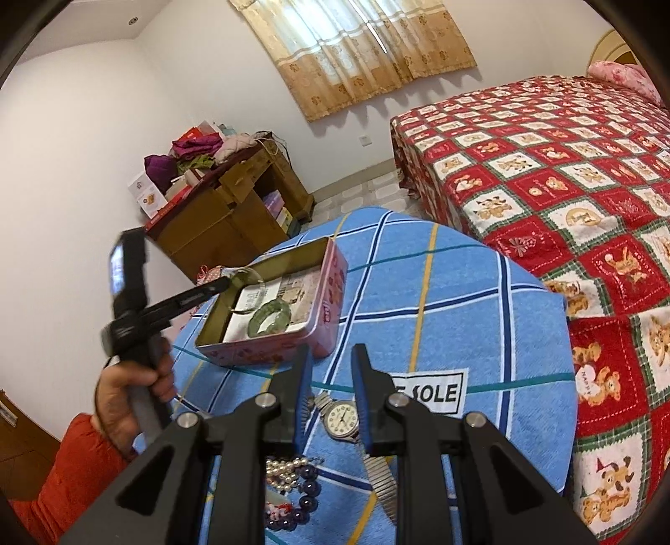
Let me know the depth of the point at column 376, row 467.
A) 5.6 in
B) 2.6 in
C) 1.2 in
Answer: A
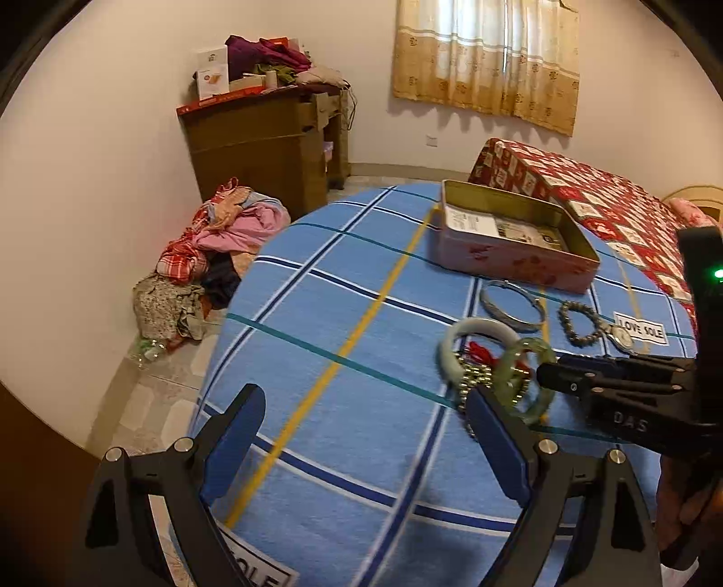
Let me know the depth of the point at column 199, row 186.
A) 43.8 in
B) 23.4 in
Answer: A
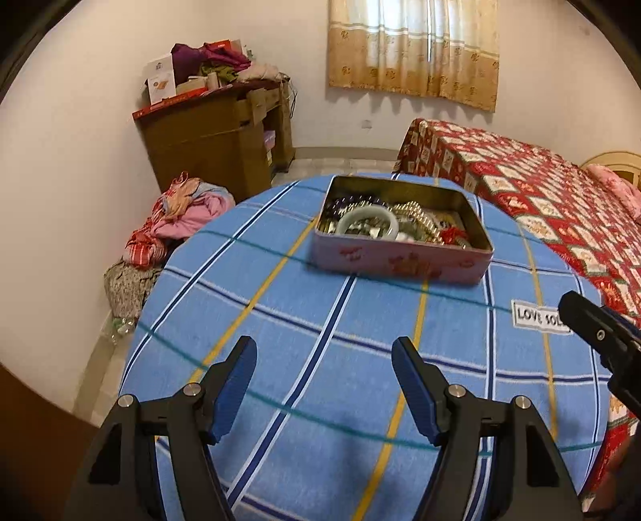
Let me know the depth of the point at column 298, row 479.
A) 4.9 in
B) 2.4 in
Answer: A
